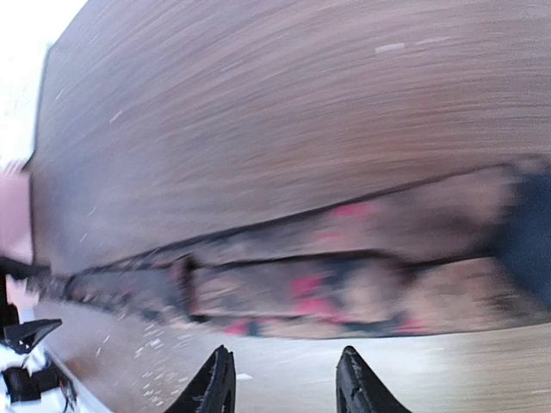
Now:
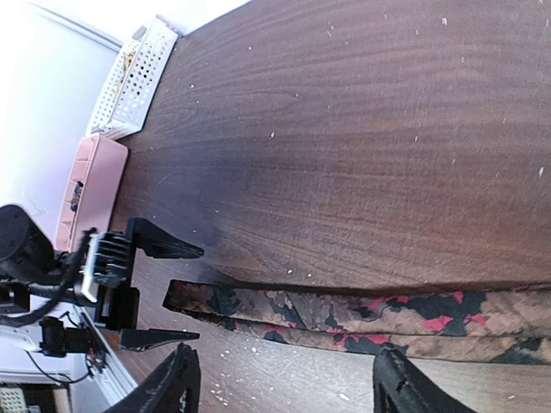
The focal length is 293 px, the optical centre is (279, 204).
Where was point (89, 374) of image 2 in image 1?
[69, 407]
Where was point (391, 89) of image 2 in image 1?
[205, 23]
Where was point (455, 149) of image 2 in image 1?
[276, 59]
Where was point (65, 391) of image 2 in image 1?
out of view
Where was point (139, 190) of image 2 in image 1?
[44, 213]
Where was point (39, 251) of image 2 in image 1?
moved
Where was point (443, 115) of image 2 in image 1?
[259, 28]
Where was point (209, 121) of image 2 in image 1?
[75, 123]
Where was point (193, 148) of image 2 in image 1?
[68, 155]
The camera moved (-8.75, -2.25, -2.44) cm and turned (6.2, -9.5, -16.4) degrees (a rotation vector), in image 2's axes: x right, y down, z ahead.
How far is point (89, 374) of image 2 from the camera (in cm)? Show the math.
Match in image 1: (69, 407)
Lens distortion: too large to triangulate
Estimated depth ≈ 52.5 cm
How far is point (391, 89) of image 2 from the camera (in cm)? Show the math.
Match in image 1: (205, 23)
Lens distortion: too large to triangulate
Estimated depth ≈ 24.2 cm
